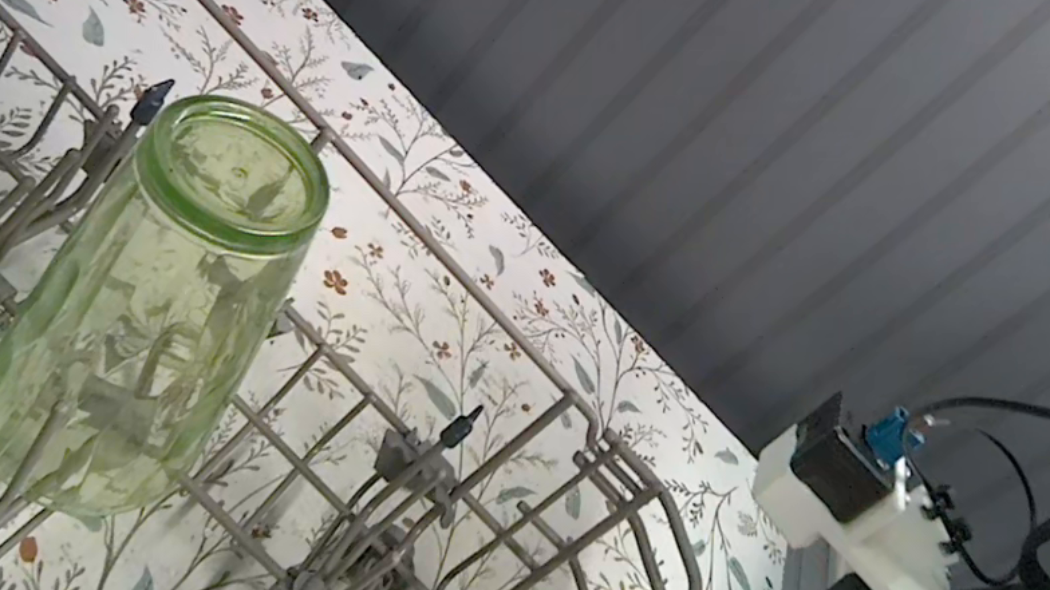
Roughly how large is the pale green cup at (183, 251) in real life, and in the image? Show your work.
Physical size ~ 15.6 cm
Edge pixels: (39, 504), (264, 112)
Size in pixels = sqrt((264 - 39)**2 + (504 - 112)**2) = 452 px
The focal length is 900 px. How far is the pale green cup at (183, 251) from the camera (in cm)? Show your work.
Depth = focal length * physical size / size in pixels = 900 * 15.6 / 452 = 31.1 cm
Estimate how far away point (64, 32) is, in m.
0.518
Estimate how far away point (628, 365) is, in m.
0.720
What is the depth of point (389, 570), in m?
0.421
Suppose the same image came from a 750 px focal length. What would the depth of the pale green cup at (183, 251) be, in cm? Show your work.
Depth = focal length * physical size / size in pixels = 750 * 15.6 / 452 = 25.9 cm
